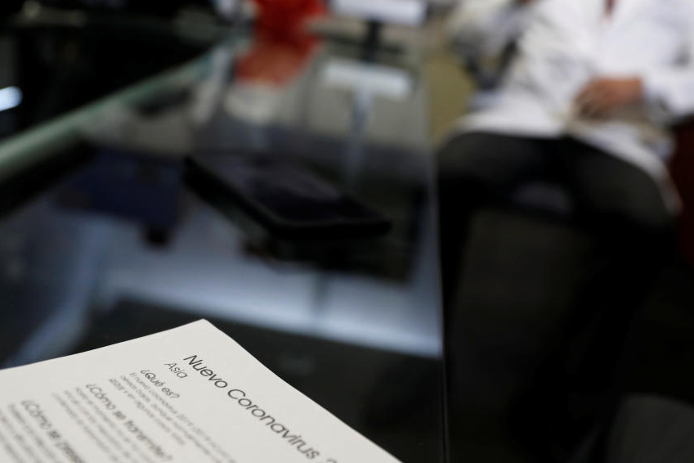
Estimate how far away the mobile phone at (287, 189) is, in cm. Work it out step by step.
Opposite edges: (185, 159), (389, 228)
Actual span across the view ≈ 21.4 cm
Span in the image = √((389 - 185)² + (228 - 159)²) = 215 px
Focal length ≈ 720 px
Depth = focal length × actual span / span in the image = 720 × 21.4 / 215 = 71.7 cm
